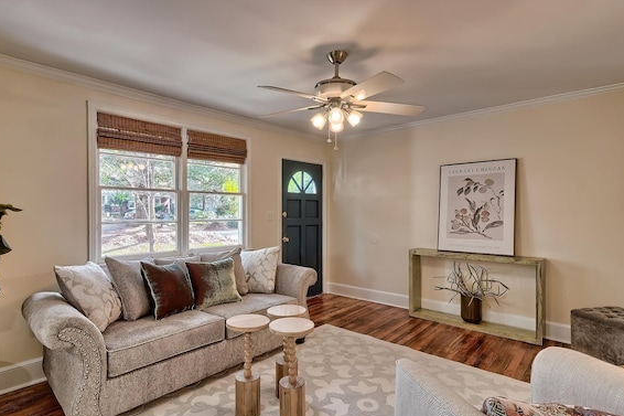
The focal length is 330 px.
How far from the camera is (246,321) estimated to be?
2.12 m

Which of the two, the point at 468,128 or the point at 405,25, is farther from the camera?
the point at 468,128

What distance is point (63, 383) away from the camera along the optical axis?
1.92 meters

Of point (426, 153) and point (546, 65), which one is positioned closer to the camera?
point (546, 65)

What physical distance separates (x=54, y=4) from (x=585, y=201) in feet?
14.9

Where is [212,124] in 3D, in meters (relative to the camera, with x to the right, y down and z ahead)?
(-1.16, -0.96, 3.75)

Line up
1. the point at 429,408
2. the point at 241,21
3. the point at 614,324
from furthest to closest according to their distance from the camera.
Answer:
the point at 614,324 → the point at 241,21 → the point at 429,408

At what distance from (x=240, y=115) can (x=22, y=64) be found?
2.02 metres

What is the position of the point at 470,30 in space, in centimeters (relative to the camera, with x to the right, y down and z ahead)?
(100, -113, 217)

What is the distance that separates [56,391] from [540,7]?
3.73 meters

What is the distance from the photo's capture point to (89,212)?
2769 mm

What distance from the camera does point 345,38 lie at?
7.24 feet

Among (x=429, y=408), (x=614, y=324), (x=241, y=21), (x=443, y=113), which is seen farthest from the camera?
(x=443, y=113)

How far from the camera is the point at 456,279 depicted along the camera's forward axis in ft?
13.4

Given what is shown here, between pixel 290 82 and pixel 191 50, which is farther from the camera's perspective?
pixel 290 82

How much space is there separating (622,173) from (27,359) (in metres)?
5.36

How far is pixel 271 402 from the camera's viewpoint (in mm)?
2180

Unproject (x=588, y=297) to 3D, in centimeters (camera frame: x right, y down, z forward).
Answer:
(270, 88, 333)

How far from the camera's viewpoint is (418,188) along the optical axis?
14.5ft

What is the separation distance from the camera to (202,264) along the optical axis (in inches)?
114

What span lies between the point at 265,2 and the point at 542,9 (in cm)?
157

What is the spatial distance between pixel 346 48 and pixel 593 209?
2.92 meters

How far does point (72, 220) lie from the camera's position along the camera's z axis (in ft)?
8.75
